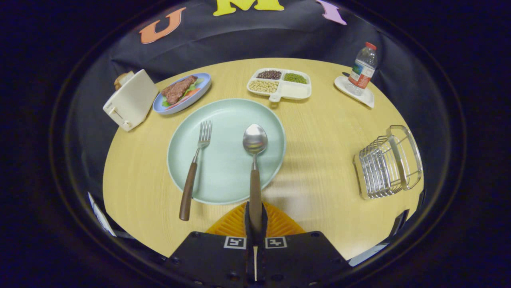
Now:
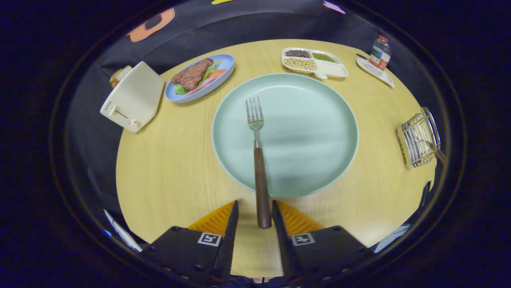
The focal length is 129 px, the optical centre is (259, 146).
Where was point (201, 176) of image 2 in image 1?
[160, 176]
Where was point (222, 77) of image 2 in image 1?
[195, 97]
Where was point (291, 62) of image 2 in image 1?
[256, 84]
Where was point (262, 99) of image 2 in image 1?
[214, 122]
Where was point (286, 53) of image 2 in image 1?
[257, 75]
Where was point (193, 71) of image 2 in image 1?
[177, 87]
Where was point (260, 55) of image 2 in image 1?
[237, 76]
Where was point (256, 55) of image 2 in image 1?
[234, 75]
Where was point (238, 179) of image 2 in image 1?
[176, 181]
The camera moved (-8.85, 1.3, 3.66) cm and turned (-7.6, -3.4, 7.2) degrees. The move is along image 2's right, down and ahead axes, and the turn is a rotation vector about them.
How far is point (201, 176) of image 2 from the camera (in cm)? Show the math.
Match in image 1: (160, 176)
Lens distortion: too large to triangulate
Depth by eye ~ 17.8 cm
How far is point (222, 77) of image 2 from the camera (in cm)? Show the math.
Match in image 1: (195, 97)
Lens distortion: too large to triangulate
Depth by eye ~ 22.6 cm
